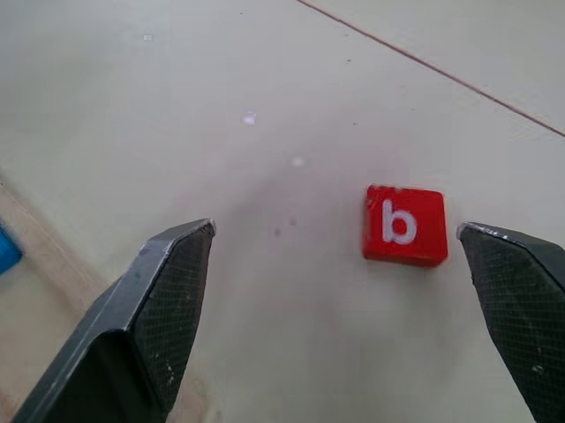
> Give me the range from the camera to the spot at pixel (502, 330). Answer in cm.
About 8.1cm from the camera.
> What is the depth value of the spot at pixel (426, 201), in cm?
Approximately 13.2cm.
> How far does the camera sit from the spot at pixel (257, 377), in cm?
The camera is 10.6cm from the spot at pixel (257, 377).
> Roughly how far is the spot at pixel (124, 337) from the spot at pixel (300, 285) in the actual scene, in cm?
About 7.3cm.
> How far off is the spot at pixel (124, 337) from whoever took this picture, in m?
It's about 0.057m away.
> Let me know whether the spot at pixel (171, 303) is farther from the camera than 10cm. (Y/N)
N
